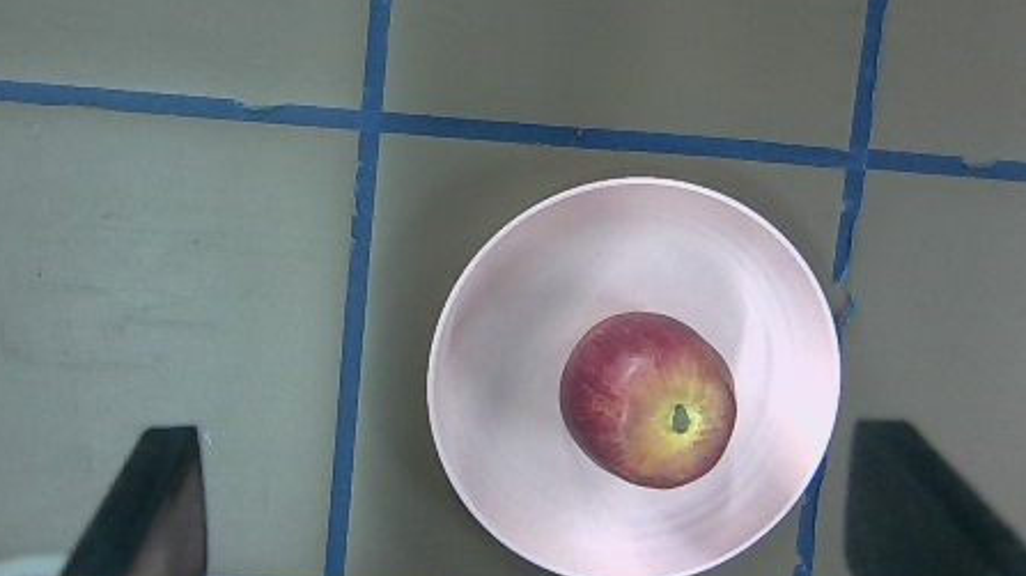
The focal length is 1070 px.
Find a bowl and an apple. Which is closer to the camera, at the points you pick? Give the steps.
Bowl: pixel (618, 244), depth ≈ 51.9 cm
Apple: pixel (648, 405), depth ≈ 45.6 cm
Depths: 45.6 < 51.9
Answer: apple
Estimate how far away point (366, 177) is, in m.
0.513
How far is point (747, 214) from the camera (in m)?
0.498
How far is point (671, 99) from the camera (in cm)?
51.8
